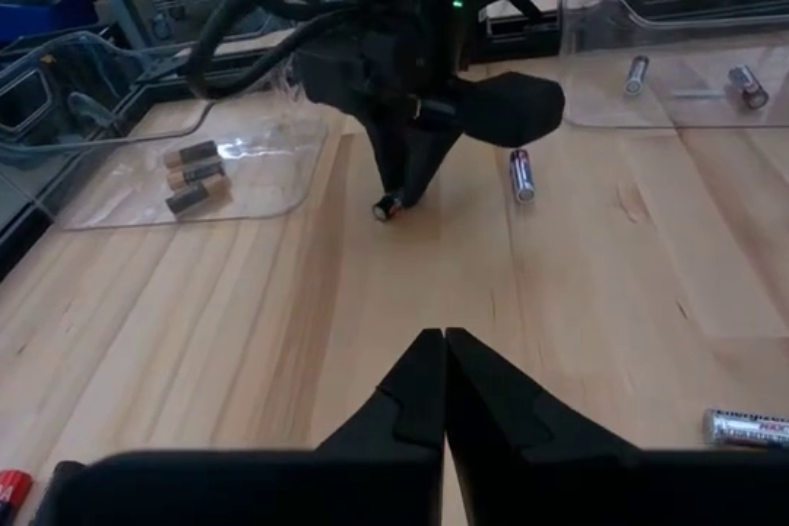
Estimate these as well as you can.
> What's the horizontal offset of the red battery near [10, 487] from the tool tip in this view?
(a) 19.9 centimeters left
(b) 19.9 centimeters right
a
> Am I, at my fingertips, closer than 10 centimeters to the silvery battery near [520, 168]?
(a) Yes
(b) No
b
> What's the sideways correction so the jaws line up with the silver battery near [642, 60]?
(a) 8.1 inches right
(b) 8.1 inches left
a
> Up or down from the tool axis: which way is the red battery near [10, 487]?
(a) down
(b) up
a
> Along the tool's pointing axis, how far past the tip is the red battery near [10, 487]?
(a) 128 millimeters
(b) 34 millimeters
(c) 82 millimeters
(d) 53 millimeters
c
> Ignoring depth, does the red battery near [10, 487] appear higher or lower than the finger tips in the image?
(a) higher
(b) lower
b
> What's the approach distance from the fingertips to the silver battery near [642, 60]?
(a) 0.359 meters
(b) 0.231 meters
a
